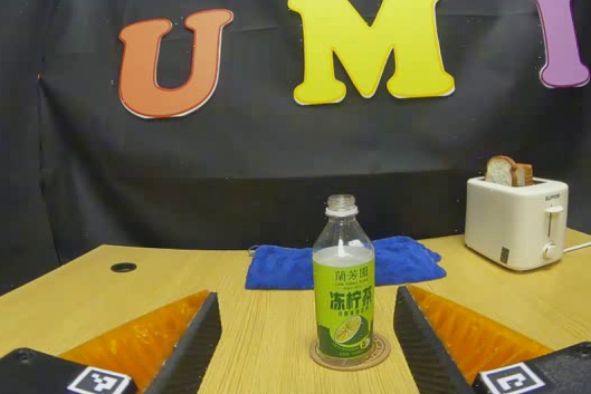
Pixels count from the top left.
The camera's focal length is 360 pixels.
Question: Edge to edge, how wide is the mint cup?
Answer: not visible

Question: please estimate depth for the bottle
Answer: 285 millimeters

